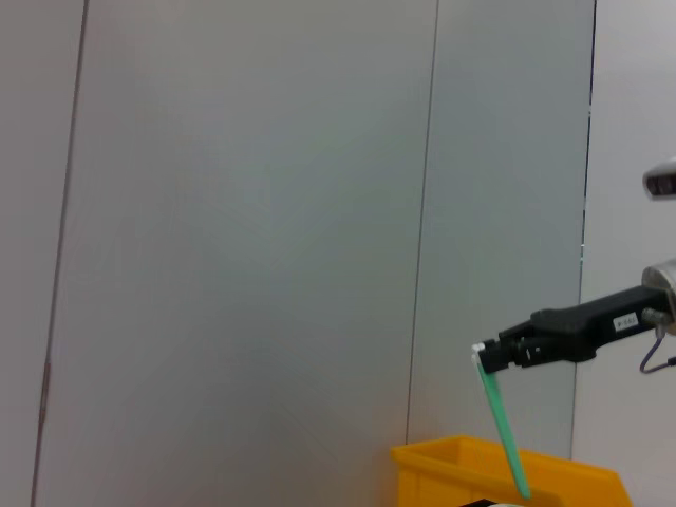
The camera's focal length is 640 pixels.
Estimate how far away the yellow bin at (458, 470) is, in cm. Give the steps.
True span ≈ 21.7 cm
Edge pixels: (398, 471), (612, 471)
Span in the image = 612 − 398 = 214 px
Depth = focal length × true span / span in the image = 640 × 21.7 / 214 = 64.9 cm
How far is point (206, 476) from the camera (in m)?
0.558
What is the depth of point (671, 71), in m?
0.982
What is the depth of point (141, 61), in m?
0.517
